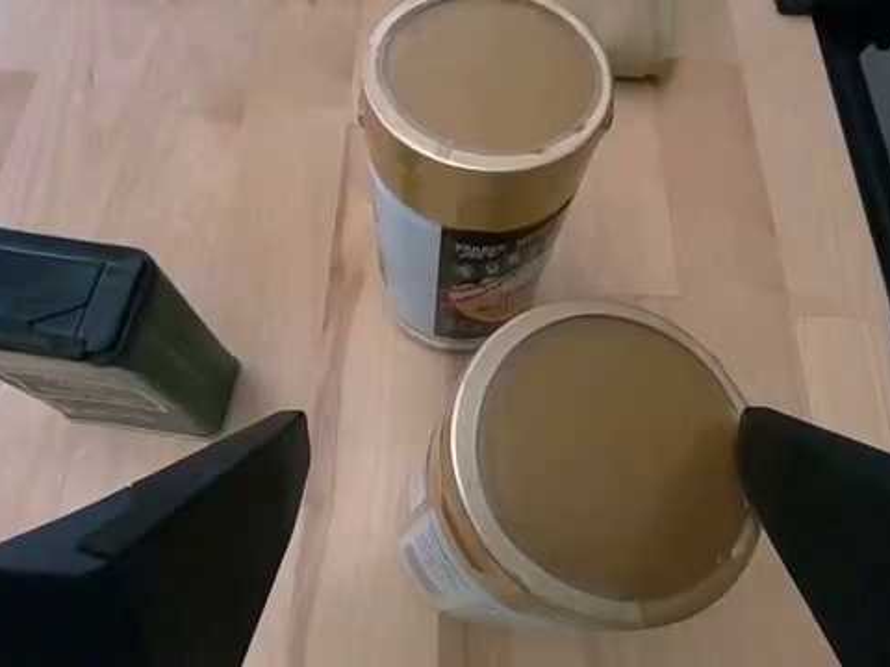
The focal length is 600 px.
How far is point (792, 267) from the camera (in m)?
0.252
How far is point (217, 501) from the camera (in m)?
0.076
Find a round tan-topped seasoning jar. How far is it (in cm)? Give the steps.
Position in the image: (586, 528)
Edge pixels: (575, 626), (592, 302)
Size in pixels = √((592 - 575)² + (626 - 302)²) = 324 px
Actual size ≈ 5.6 cm
Distance = focal length × actual size / size in pixels = 600 × 5.6 / 324 = 10.4 cm
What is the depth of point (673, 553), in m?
0.099
